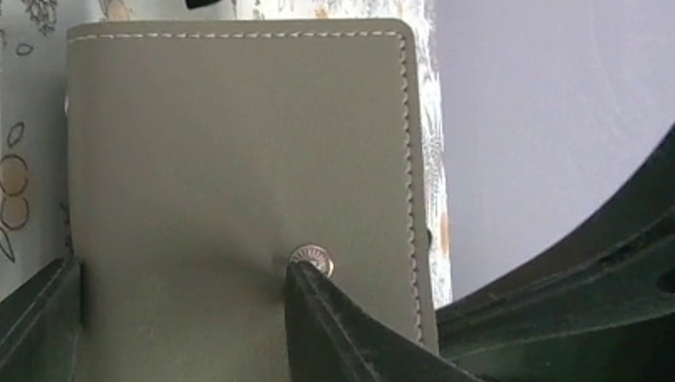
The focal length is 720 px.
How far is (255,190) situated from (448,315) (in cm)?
5.5

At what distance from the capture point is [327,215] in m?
0.153

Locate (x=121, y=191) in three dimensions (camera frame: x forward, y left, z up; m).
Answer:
(0.142, 0.044, 0.000)

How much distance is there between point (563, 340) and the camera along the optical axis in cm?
17.0

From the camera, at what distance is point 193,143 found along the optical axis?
5.78 inches

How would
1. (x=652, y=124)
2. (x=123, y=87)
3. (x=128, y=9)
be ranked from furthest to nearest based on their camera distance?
(x=652, y=124)
(x=128, y=9)
(x=123, y=87)

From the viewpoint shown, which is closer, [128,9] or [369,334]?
[369,334]

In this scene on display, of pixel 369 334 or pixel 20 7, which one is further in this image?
pixel 20 7

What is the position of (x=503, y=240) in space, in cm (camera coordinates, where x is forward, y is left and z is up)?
(74.2, -15.6, -4.8)

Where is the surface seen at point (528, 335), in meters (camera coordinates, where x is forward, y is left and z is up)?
(0.163, -0.039, -0.031)

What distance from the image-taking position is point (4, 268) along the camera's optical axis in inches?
5.58

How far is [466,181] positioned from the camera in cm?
74.4

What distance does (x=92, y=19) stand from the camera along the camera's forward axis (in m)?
0.175

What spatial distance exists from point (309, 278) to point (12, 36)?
0.272 ft

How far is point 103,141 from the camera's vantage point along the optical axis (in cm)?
14.2

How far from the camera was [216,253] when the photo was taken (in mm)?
147

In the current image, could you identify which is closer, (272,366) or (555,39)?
(272,366)

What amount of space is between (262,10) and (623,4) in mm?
495

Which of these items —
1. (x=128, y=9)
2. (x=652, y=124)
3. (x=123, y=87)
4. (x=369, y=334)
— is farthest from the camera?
(x=652, y=124)

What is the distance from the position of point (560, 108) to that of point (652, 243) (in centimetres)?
55.5

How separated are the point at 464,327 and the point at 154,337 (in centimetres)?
6.9

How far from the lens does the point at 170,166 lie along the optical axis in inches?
5.72
